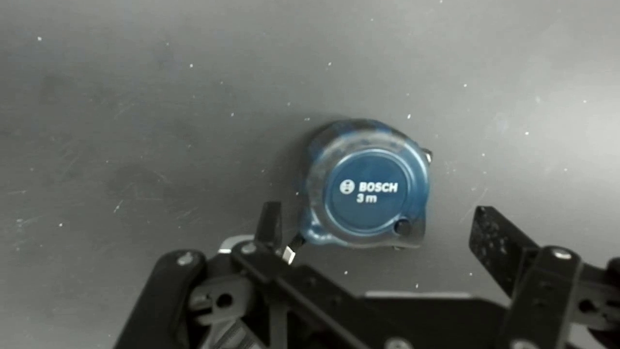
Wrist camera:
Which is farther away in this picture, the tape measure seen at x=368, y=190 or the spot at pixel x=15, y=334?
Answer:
The spot at pixel x=15, y=334.
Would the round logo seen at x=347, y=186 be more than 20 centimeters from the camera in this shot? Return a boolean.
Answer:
False
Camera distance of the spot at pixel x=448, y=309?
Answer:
About 9.2 centimeters.
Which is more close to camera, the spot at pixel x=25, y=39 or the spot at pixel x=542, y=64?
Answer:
The spot at pixel x=25, y=39.
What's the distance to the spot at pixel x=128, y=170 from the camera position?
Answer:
About 17.8 centimeters.
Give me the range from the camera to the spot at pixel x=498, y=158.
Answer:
About 20.2 centimeters.
